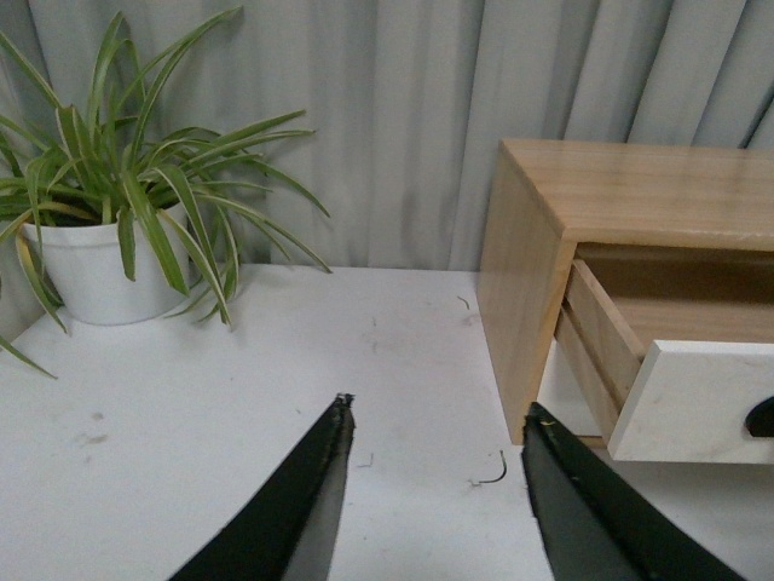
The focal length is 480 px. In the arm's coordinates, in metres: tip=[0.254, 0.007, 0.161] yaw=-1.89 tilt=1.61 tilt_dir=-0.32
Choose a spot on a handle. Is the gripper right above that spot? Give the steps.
Handle: at (758, 423)
Spot straight below the gripper: below the picture
Error right in the picture ≈ 0.187 m
Error up in the picture ≈ 0.108 m
Picture right, in the arm's axes = (cos(yaw), sin(yaw)) = (cos(-1.89), sin(-1.89)) = (-0.314, -0.949)
Picture up, in the arm's axes = (-sin(yaw), cos(yaw)) = (0.949, -0.314)
Move = error right * picture right + error up * picture up = 0.187 * (-0.314, -0.949) + 0.108 * (0.949, -0.314) = (0.044, -0.211) m
Target = tip + move = (0.254, 0.007) + (0.044, -0.211) = (0.298, -0.204) m
Distance to move = sqrt(0.044^2 + (-0.211)^2) = 0.216 m
Lined up (within 0.02 m)? 0.216 >= 0.02, so no
